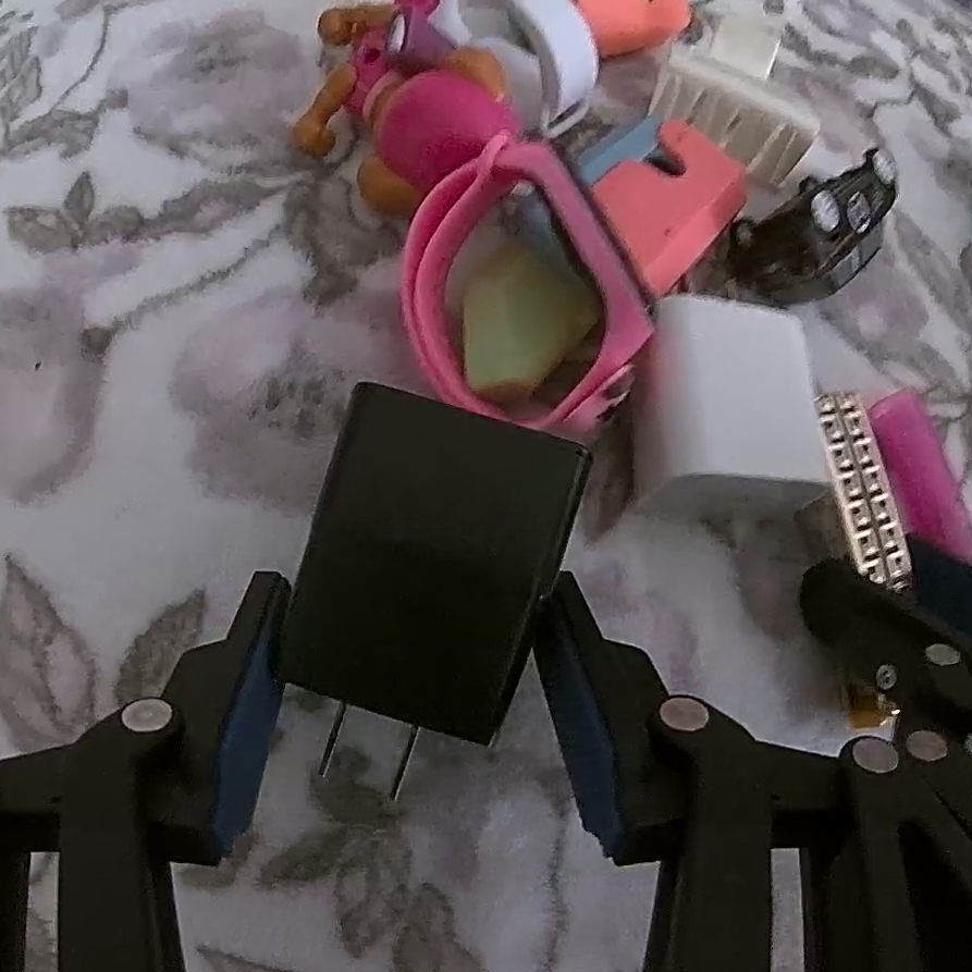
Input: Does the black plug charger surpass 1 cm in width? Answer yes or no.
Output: yes
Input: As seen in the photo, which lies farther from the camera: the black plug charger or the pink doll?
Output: Farther: the pink doll
